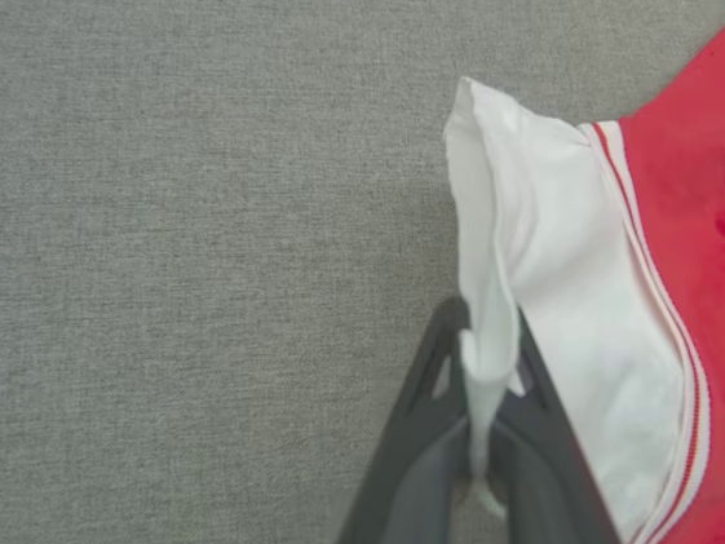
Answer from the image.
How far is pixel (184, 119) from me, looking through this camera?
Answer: Relative to the camera, pixel (184, 119) sits at a depth of 23.8 cm.
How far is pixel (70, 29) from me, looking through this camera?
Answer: Relative to the camera, pixel (70, 29) sits at a depth of 25.2 cm.
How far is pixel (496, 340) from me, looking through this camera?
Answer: Relative to the camera, pixel (496, 340) sits at a depth of 9.0 cm.
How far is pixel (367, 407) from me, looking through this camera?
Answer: Relative to the camera, pixel (367, 407) sits at a depth of 20.7 cm.
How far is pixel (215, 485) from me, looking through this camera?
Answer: Relative to the camera, pixel (215, 485) sits at a depth of 19.8 cm.
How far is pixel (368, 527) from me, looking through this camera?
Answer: Relative to the camera, pixel (368, 527) sits at a depth of 6.6 cm.
